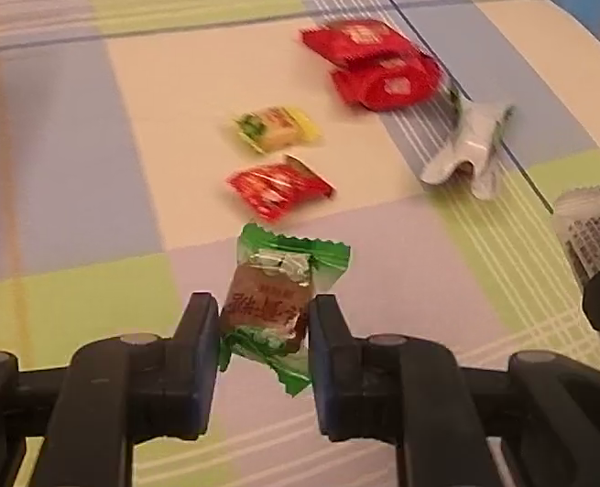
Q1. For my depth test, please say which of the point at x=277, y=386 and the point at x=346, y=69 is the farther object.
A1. the point at x=346, y=69

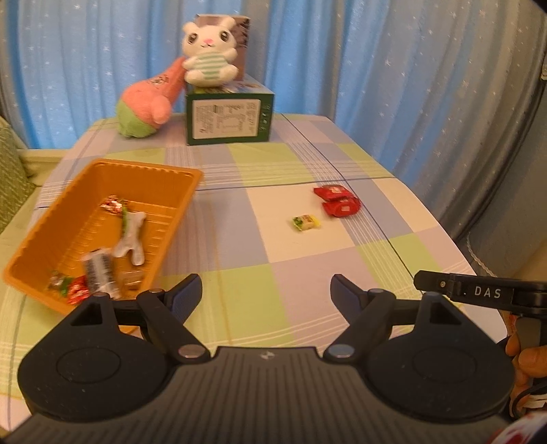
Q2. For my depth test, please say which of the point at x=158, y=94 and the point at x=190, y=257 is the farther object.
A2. the point at x=158, y=94

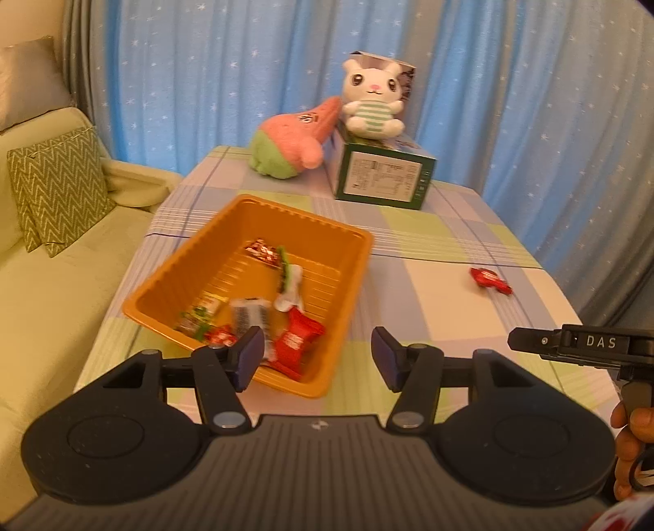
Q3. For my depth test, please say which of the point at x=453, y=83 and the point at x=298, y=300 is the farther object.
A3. the point at x=453, y=83

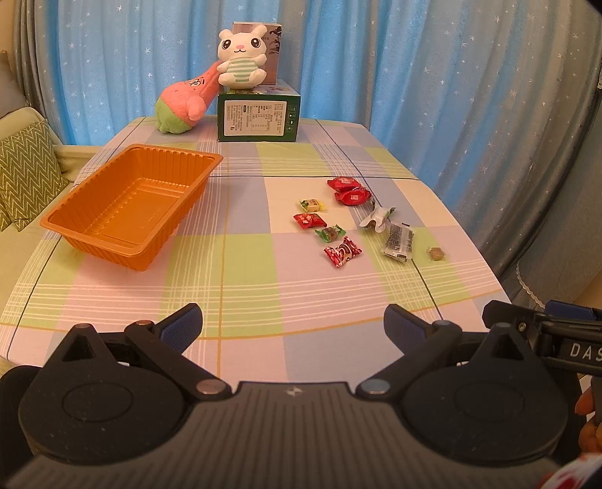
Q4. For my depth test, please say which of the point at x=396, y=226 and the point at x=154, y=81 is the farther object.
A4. the point at x=154, y=81

